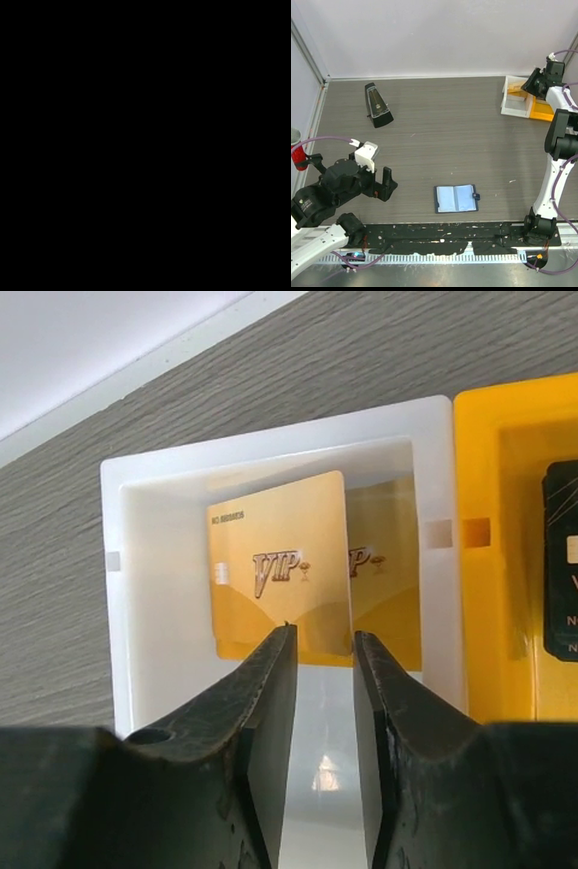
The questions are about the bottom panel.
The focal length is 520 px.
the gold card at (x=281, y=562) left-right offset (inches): left: 0.5
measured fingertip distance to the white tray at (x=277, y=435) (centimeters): 6.1
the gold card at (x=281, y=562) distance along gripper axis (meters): 0.028
